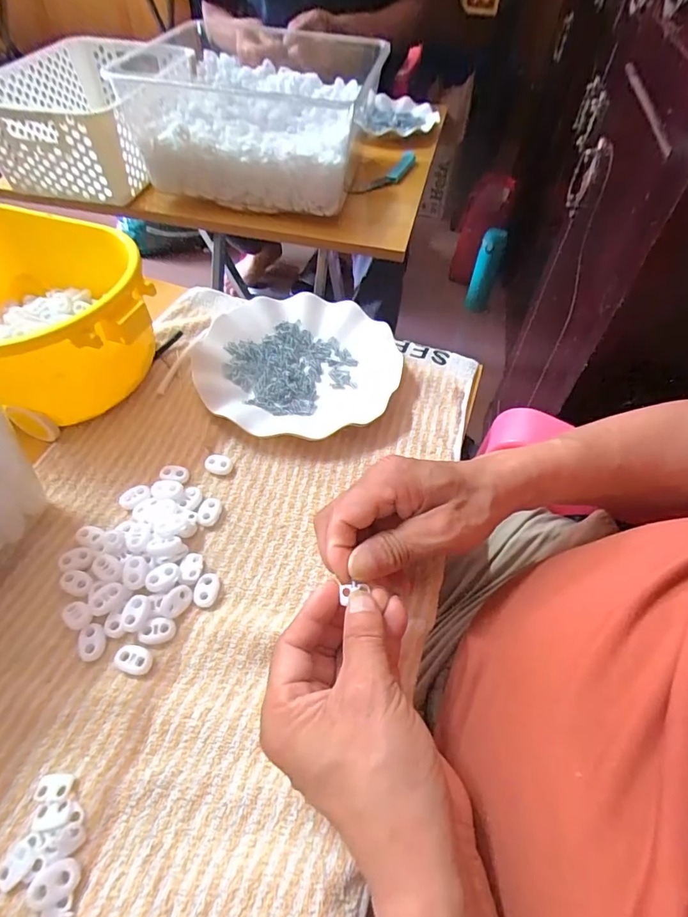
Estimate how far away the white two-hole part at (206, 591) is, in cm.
30.8
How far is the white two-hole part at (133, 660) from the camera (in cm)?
28.1
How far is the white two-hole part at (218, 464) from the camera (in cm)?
36.7
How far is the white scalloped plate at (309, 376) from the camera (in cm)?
42.9
